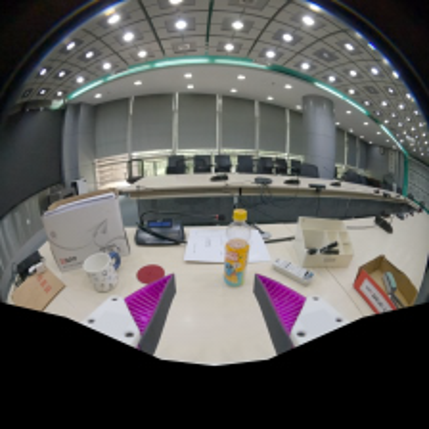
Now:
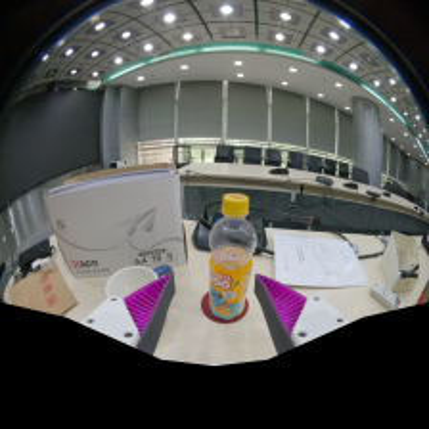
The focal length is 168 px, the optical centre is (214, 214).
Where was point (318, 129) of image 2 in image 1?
[268, 131]
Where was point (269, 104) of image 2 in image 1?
[217, 111]
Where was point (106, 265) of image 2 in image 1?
[81, 258]
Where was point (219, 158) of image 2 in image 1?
[170, 168]
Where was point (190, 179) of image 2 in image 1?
[140, 193]
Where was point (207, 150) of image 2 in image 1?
[159, 162]
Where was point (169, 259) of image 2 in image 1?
[118, 251]
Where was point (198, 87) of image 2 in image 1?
[150, 100]
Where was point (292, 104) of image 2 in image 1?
[241, 109]
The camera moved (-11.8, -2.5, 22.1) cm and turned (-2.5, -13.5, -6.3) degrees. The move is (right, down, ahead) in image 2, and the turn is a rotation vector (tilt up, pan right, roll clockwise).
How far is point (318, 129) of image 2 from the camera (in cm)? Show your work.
Same point in image 1: (268, 131)
Lens distortion: too large to triangulate
Depth ≈ 433.1 cm
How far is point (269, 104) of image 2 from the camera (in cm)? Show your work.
Same point in image 1: (217, 111)
Lens distortion: too large to triangulate
Depth ≈ 411.1 cm
